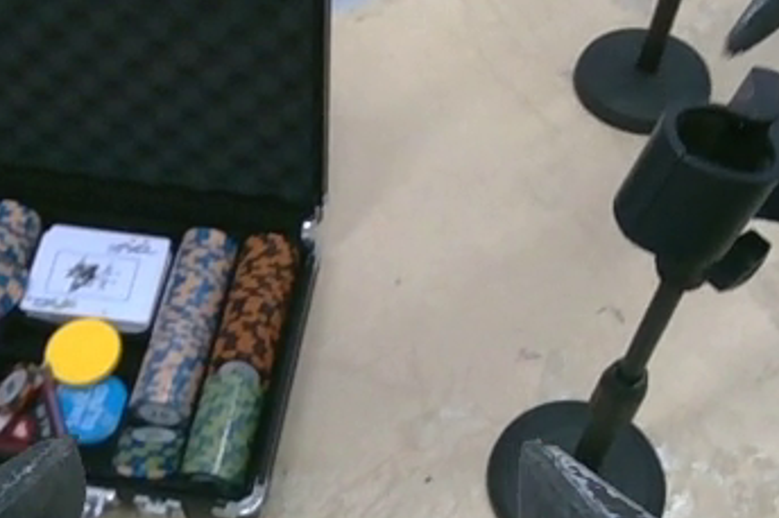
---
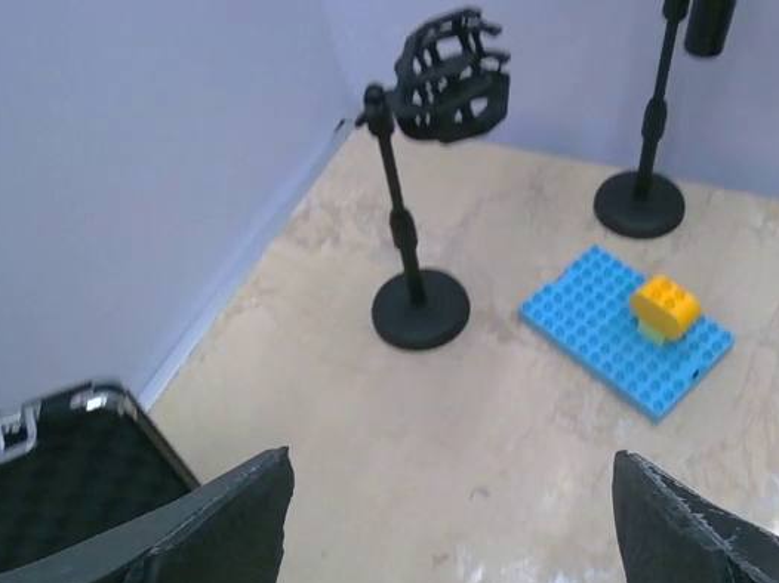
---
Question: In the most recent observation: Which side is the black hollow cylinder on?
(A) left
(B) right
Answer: (B)

